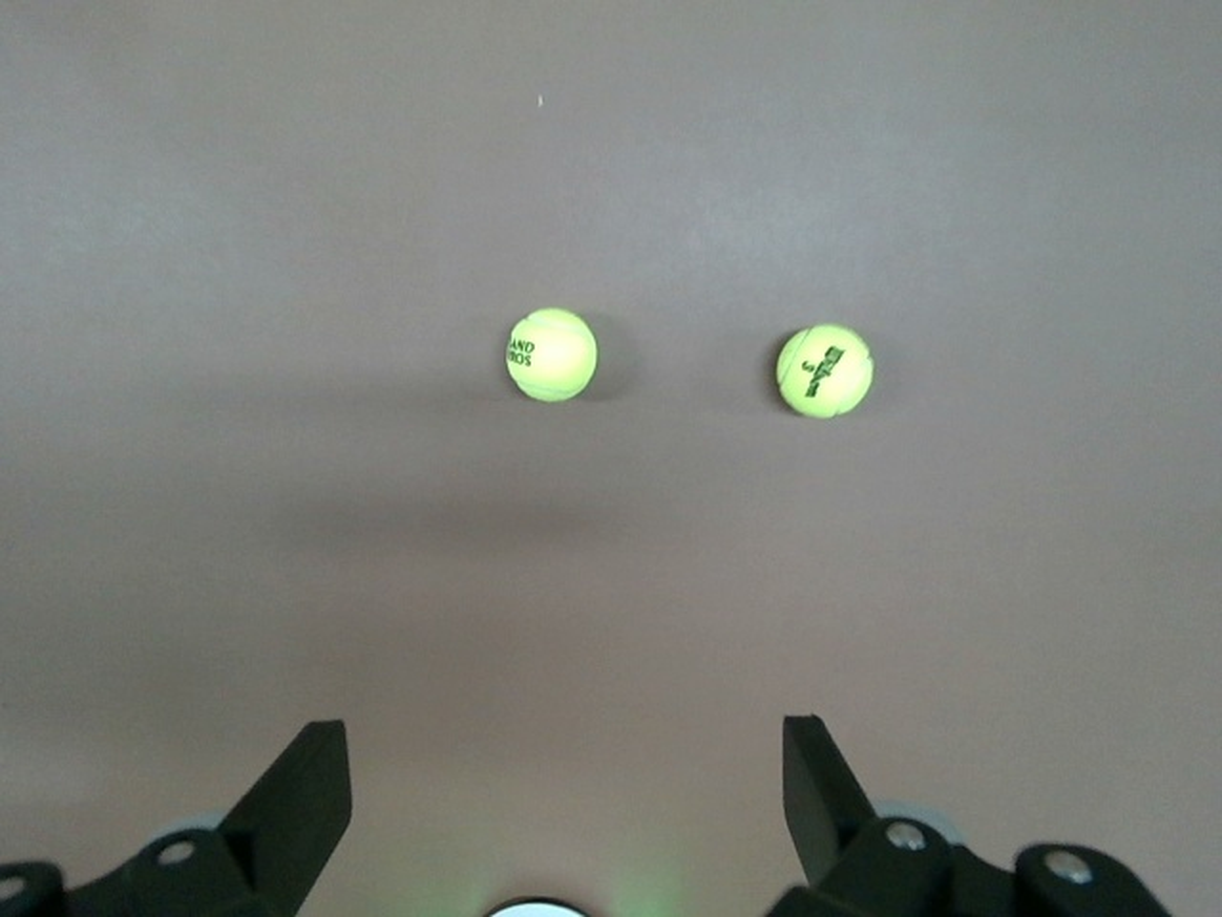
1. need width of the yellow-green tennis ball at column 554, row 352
approx. 65 mm
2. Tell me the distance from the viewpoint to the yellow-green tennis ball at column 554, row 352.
approx. 524 mm
